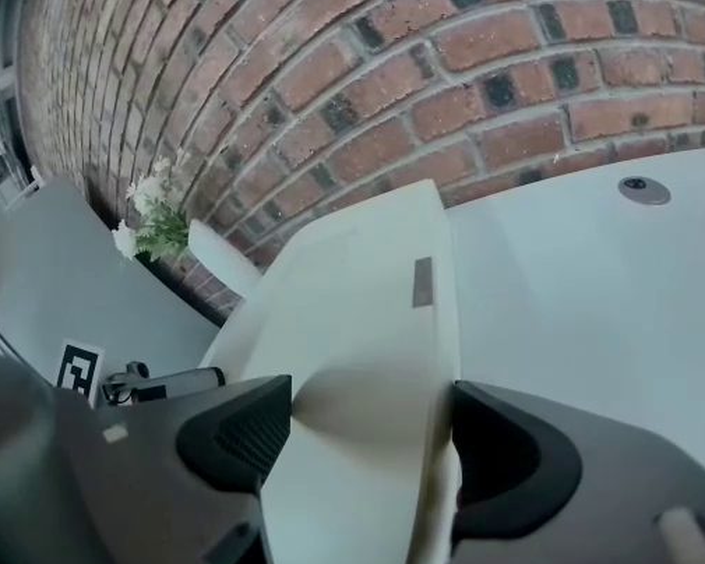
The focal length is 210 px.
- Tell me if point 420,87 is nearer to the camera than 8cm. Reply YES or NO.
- NO
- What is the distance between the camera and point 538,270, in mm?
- Roughly 137mm from the viewpoint.
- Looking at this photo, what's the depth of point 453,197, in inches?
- I'd estimate 10.1in.
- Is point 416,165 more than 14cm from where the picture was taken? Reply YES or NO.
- YES
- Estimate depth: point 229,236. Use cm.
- Looks like 44.6cm.
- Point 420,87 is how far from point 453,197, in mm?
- I get 144mm.
